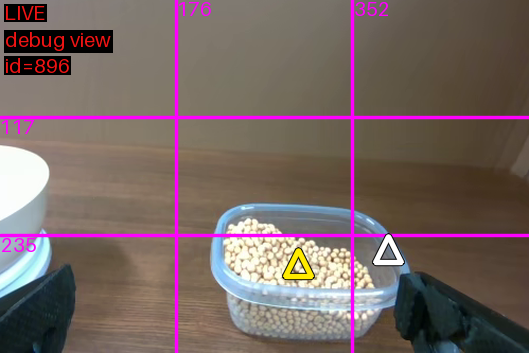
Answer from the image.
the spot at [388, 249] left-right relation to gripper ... right
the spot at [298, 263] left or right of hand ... right
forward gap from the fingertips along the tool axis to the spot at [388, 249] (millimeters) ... 171
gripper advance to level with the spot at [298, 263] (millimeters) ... 171
